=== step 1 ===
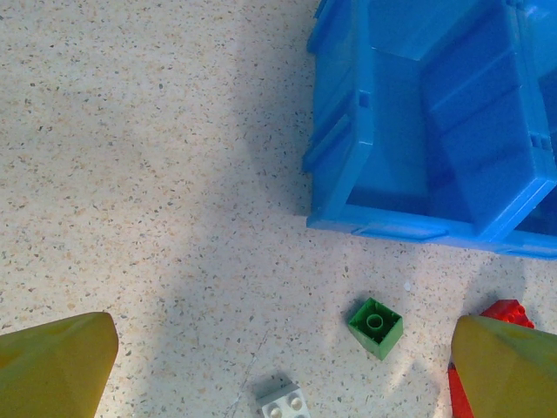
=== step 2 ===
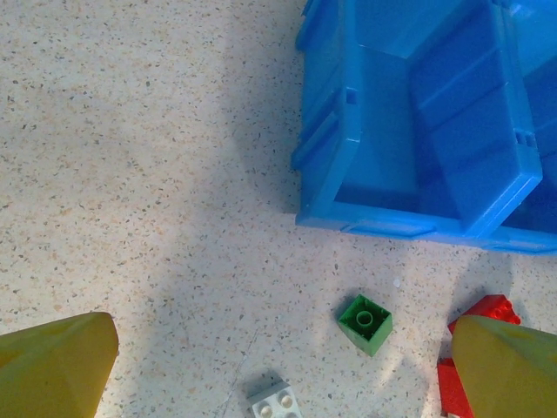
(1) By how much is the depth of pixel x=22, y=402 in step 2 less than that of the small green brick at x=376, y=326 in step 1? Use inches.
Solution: 8.6 inches
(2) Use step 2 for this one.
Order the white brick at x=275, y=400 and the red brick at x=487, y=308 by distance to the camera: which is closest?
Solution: the white brick
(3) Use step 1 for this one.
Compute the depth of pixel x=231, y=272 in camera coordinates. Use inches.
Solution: approximately 10.8 inches
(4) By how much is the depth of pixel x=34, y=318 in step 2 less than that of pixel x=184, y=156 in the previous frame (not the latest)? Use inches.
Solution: 2.4 inches
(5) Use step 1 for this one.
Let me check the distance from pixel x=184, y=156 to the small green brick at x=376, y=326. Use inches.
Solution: approximately 8.5 inches
